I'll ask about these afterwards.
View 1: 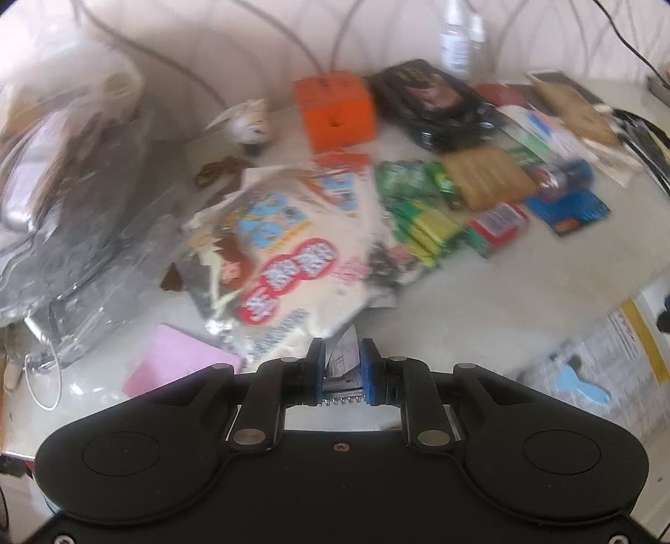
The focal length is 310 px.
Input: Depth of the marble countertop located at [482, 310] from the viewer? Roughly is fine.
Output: 18 cm
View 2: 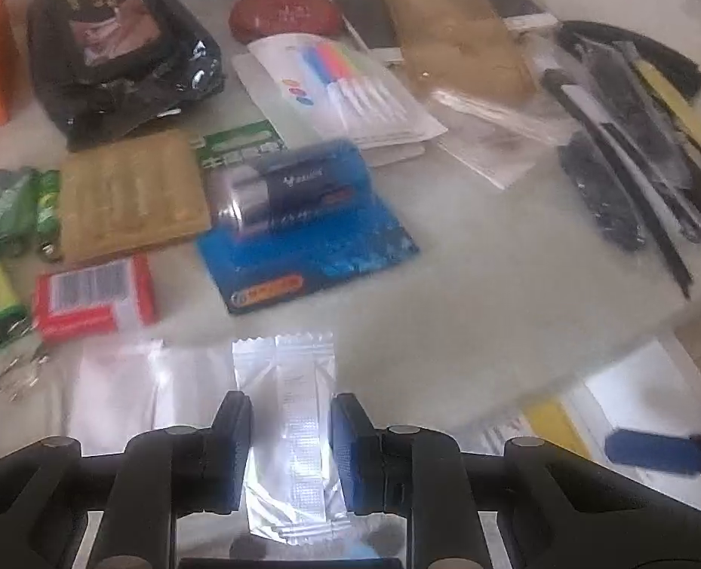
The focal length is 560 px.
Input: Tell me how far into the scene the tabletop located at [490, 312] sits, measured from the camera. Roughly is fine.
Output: 22 cm
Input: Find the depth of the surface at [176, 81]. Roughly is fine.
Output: 26 cm
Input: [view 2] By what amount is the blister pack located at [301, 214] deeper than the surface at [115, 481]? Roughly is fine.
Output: 14 cm
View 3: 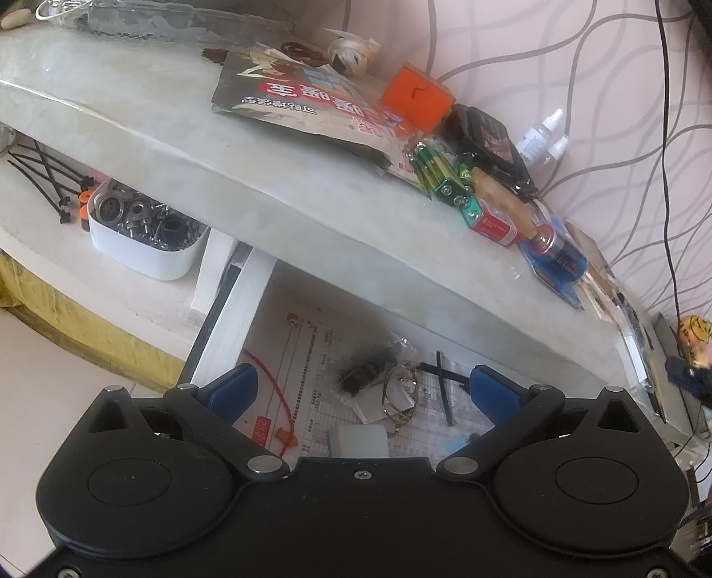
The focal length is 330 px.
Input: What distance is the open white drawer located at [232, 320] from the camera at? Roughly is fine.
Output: 16 cm
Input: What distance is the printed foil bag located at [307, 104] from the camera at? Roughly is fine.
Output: 18 cm
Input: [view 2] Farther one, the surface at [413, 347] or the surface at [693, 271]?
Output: the surface at [693, 271]
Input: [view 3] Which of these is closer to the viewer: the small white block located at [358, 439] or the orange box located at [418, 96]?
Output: the small white block
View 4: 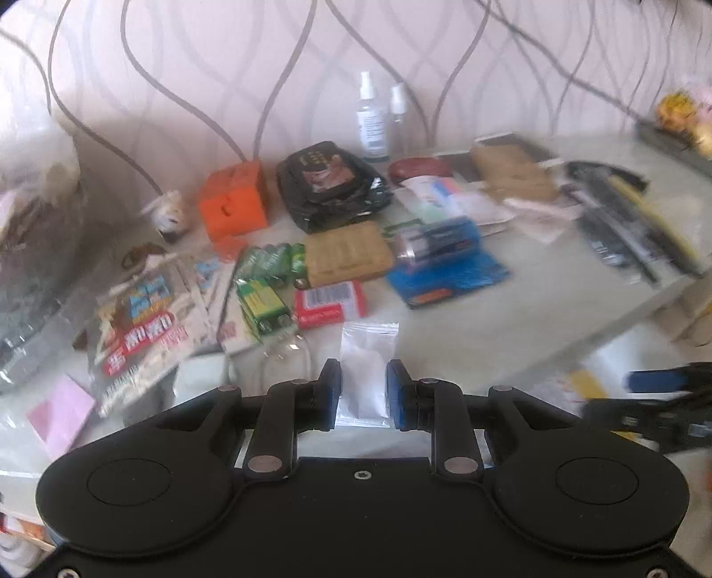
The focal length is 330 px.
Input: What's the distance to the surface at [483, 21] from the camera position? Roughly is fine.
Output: 36 cm
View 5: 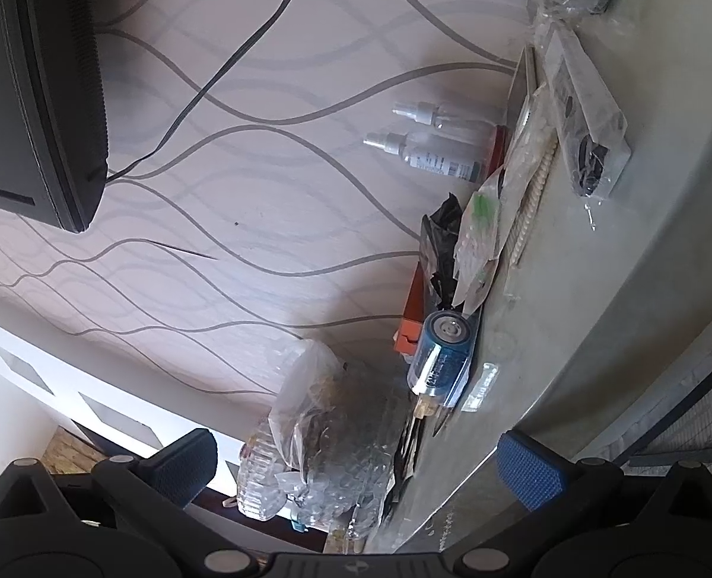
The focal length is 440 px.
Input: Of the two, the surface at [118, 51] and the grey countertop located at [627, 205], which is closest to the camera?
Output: the grey countertop located at [627, 205]
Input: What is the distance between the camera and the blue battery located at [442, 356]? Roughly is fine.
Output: 28 cm
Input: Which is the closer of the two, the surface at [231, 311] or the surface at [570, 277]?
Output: the surface at [570, 277]
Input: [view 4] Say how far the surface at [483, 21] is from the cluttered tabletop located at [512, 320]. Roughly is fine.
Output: 47 cm
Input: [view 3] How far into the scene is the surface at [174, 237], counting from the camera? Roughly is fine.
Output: 23 cm
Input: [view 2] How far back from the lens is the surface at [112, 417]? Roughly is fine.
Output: 18 cm
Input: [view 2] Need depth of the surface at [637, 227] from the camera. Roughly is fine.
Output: 25 cm
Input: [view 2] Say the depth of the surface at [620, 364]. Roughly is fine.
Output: 32 cm
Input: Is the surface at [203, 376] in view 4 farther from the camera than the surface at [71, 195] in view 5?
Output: no
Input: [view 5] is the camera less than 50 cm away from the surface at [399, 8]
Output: yes
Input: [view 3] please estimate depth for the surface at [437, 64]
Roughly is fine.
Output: 40 cm
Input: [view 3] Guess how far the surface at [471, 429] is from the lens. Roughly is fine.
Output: 31 cm
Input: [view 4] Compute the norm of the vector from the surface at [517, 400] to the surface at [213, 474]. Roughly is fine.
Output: 8 cm
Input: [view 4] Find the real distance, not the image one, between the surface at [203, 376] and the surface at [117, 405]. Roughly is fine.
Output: 8 cm
